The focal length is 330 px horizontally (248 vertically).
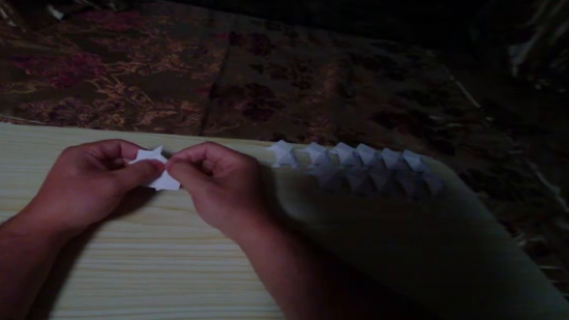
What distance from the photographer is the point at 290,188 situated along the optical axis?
1.292ft

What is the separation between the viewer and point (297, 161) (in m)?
0.433

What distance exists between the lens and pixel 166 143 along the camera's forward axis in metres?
0.366

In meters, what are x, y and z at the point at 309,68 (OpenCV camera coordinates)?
(0.068, -0.374, 1.063)

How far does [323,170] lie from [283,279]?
0.210m

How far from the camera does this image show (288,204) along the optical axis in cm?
37.4

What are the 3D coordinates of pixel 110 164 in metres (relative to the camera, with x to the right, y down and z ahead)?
(-0.155, 0.005, 0.269)

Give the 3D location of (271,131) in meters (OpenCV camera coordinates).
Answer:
(-0.033, -0.088, 0.764)

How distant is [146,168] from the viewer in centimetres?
26.2

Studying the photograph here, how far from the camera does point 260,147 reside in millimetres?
424

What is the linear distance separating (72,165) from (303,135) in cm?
60.3

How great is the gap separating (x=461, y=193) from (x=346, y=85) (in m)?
0.654

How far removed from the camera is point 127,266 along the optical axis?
10.09 inches

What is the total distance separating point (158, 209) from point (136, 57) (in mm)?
739

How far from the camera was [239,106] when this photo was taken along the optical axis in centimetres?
80.6

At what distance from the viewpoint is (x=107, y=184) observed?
0.231 metres
